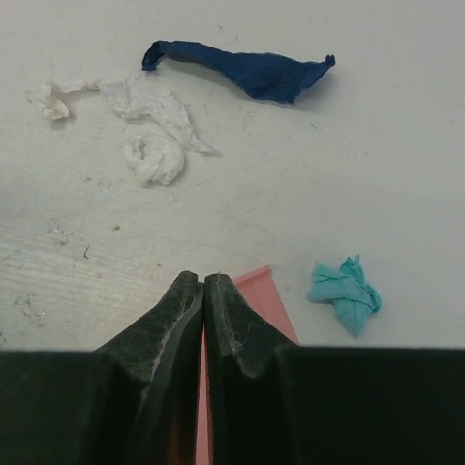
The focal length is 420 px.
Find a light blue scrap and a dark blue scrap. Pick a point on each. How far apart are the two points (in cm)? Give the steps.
Light blue scrap: at (341, 286), depth: about 29.4 cm
Dark blue scrap: at (272, 77), depth: about 34.4 cm
Gap in the image plane: about 17.0 cm
Depth gap = 34.4 - 29.4 = 5.0 cm
Distance = sqrt(gap in the image plane^2 + depth gap^2) = sqrt(17.0^2 + 5.0^2) = 17.7 cm
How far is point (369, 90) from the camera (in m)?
0.353
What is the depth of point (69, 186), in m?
0.323
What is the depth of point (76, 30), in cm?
35.9
